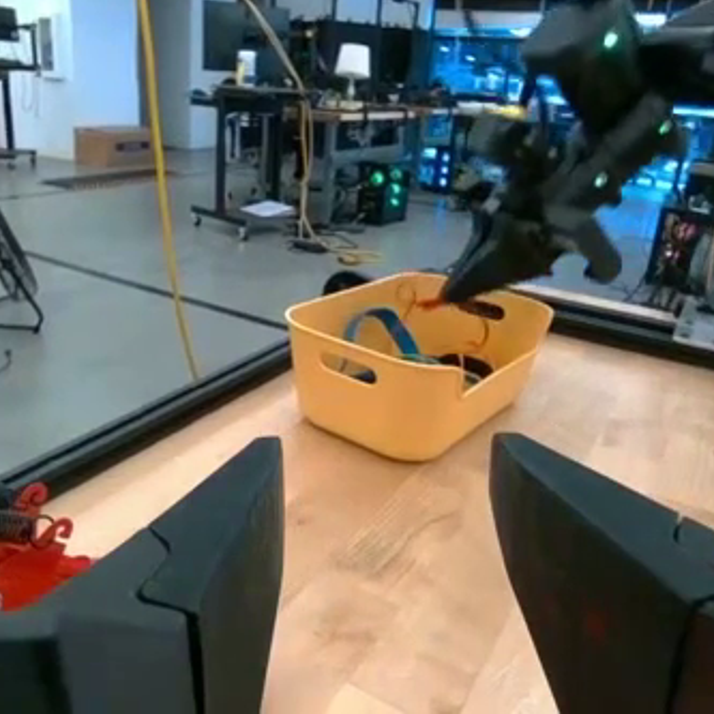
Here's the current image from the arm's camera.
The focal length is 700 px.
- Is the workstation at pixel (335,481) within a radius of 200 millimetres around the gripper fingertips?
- No.
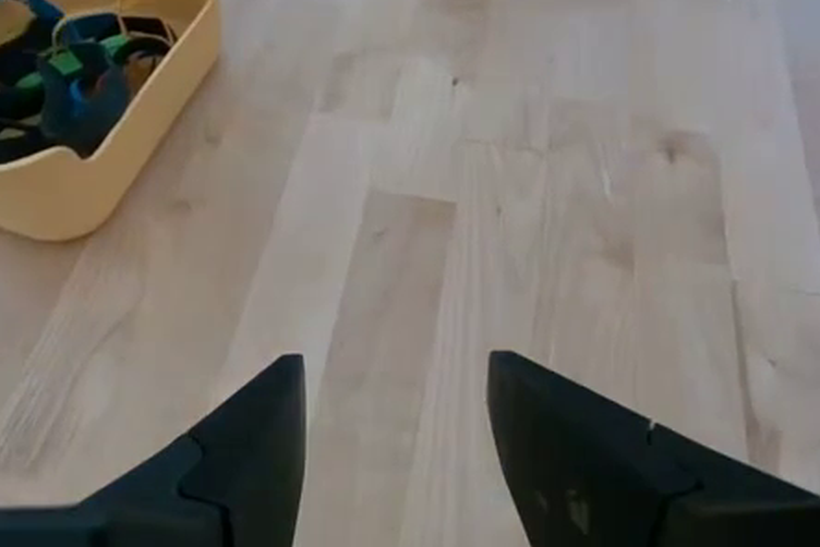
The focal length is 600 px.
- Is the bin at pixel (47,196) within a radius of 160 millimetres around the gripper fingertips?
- No.
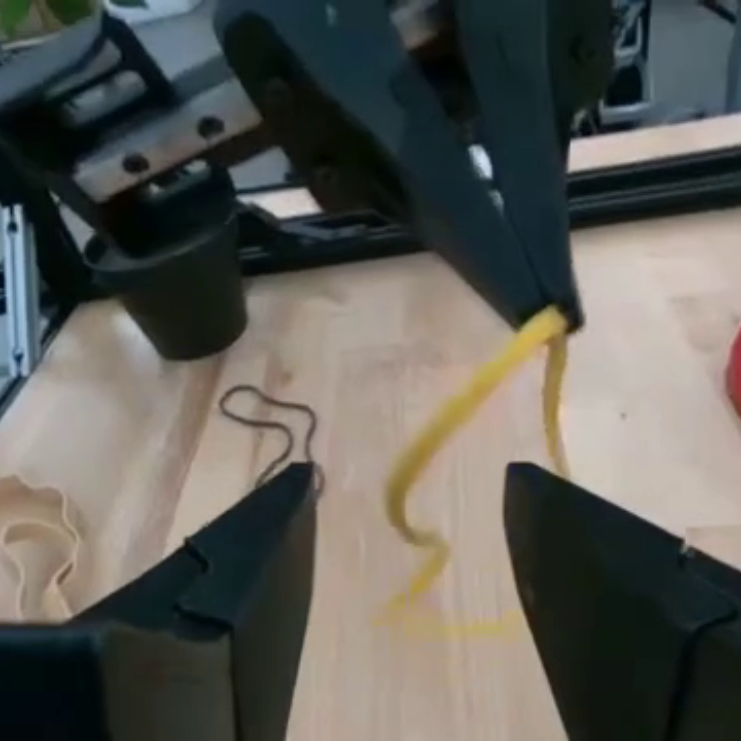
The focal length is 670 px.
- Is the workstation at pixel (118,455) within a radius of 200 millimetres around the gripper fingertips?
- No.
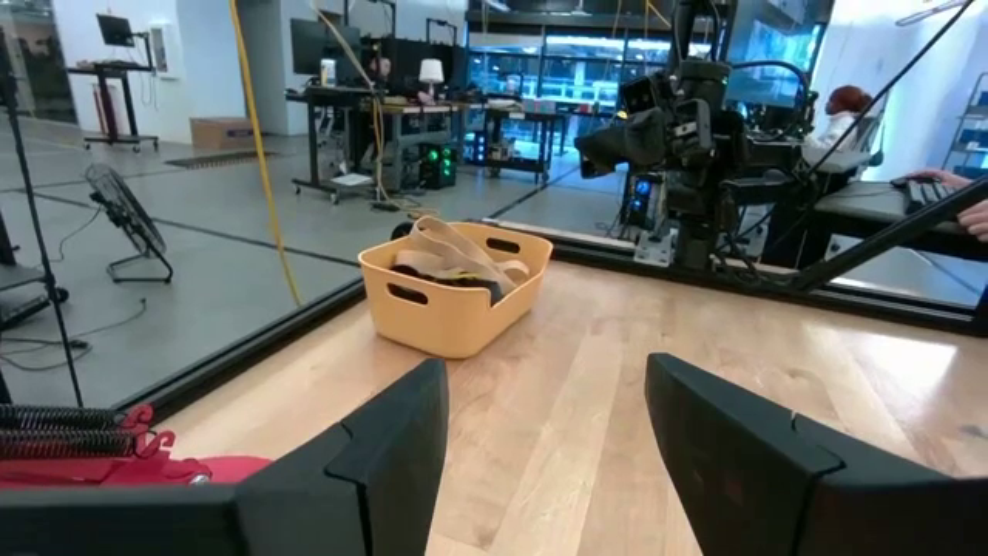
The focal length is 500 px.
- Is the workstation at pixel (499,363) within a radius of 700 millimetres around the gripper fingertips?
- Yes.
